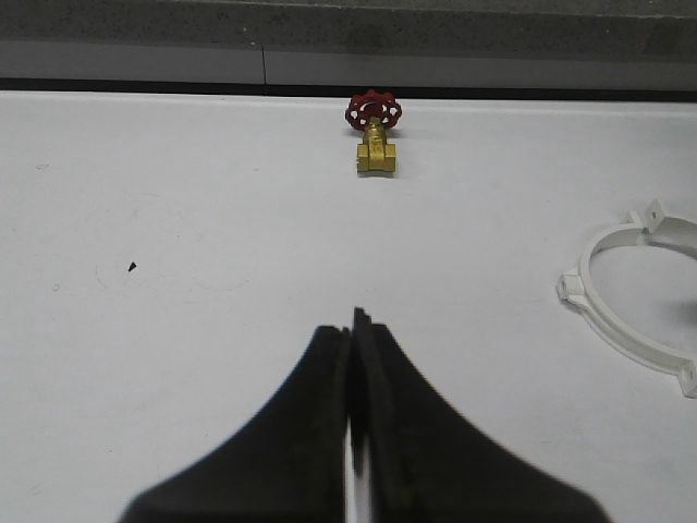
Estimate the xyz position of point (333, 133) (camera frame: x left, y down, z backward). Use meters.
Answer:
(0.015, -0.101, -0.518)

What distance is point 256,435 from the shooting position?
2.92 inches

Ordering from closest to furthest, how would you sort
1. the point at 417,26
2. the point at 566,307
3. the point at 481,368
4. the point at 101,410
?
the point at 101,410, the point at 481,368, the point at 566,307, the point at 417,26

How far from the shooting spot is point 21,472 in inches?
11.74

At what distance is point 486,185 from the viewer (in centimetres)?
47.5

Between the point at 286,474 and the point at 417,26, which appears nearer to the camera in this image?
the point at 286,474

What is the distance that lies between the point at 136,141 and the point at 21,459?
0.945 ft

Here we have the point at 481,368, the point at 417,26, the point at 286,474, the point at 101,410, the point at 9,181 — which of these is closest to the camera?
the point at 286,474

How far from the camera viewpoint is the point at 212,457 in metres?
0.07

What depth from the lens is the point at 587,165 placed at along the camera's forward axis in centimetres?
50.0

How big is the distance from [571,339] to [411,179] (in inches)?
7.48

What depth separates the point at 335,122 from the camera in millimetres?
529

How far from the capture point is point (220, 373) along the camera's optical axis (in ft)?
1.13

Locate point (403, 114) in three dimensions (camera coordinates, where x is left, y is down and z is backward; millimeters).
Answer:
(-55, -124, -542)

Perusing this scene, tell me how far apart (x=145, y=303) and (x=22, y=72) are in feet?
1.05

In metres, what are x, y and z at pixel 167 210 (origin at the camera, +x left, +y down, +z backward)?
(0.149, -0.022, -0.438)

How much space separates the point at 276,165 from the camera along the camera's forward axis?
1.585ft

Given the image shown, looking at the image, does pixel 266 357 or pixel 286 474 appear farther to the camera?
pixel 266 357

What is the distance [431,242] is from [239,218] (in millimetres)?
158

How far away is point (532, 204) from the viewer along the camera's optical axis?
462 millimetres

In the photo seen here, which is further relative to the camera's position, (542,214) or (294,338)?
(542,214)

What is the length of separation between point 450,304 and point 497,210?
0.366 ft

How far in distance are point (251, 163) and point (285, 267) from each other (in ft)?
0.41
